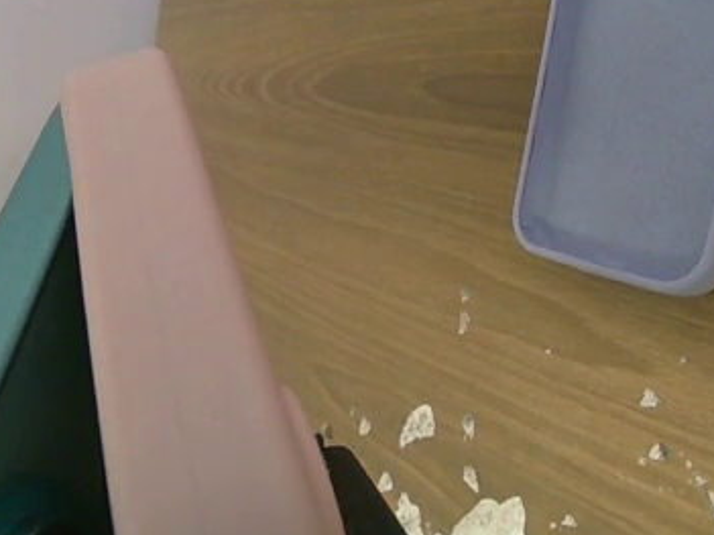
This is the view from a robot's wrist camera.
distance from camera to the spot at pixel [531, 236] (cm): 27.2
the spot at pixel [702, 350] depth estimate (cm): 23.2
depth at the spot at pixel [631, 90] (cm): 24.7
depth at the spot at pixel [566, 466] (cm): 27.2
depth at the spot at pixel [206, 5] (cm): 55.9
